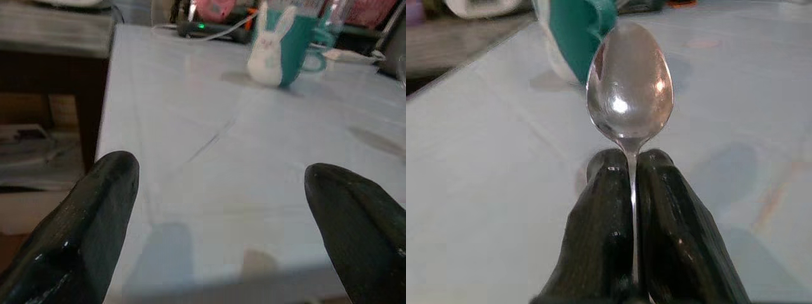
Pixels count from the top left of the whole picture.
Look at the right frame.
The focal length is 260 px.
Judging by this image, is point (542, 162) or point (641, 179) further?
point (542, 162)

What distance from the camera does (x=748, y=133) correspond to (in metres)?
0.176

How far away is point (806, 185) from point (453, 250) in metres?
0.184

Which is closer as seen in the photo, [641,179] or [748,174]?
[641,179]

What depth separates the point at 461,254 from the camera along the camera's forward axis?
0.405 ft

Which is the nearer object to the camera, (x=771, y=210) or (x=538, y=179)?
(x=771, y=210)

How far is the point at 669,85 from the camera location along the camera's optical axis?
118 mm

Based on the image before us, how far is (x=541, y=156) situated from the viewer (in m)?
0.182

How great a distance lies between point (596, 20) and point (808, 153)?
19.1cm

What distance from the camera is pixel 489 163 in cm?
18.3

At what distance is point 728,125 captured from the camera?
0.187 meters

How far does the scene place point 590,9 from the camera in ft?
0.734

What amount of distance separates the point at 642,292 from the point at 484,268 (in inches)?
3.23

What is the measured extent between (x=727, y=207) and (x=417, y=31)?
1.001 meters

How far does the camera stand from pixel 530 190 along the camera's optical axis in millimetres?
155

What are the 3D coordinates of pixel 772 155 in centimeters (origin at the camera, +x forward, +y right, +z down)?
(15.6, 10.1, 0.5)

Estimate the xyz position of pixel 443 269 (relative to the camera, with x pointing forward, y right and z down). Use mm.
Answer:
(118, -75, 57)

